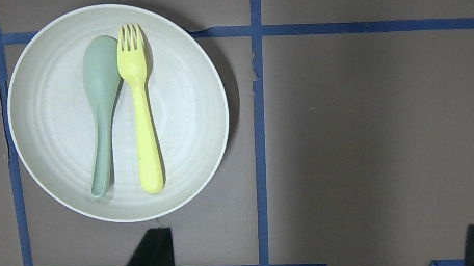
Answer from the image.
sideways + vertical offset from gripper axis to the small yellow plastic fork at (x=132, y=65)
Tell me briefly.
Shift 15.3 cm left and 2.9 cm up.
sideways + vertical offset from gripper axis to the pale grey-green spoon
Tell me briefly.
Shift 18.3 cm left and 1.8 cm up.
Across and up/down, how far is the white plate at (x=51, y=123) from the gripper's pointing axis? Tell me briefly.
The gripper should go 23.9 cm left and 2.6 cm down.
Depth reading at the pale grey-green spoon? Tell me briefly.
It's about 44.4 cm away.
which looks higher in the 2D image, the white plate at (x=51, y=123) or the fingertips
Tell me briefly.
In the 2D image, the white plate at (x=51, y=123) appears higher than the fingertips.
